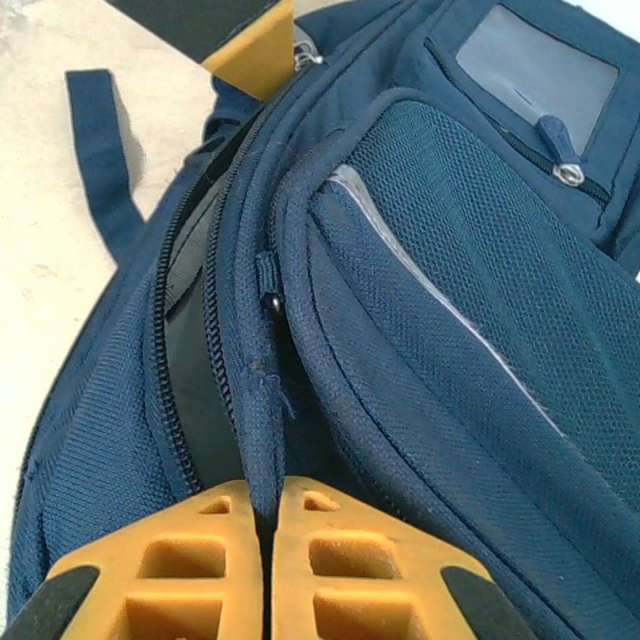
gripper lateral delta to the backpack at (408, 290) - right by 0.03 meters
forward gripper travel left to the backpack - 0.04 meters
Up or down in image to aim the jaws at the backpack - up
